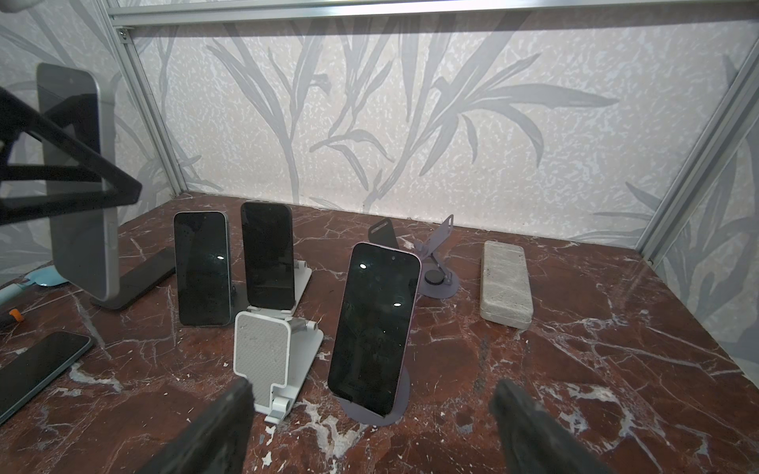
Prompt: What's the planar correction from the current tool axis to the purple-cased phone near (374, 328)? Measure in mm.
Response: It's 2 millimeters right and 97 millimeters down.

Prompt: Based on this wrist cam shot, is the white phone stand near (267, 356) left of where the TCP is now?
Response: yes

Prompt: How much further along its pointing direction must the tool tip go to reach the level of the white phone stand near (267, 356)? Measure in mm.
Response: Approximately 134 millimeters.

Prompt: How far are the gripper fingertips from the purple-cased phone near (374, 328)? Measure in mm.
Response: It's 163 millimeters.

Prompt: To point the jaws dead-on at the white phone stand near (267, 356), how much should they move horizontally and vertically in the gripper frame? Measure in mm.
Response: Go 110 millimeters left and 138 millimeters down.

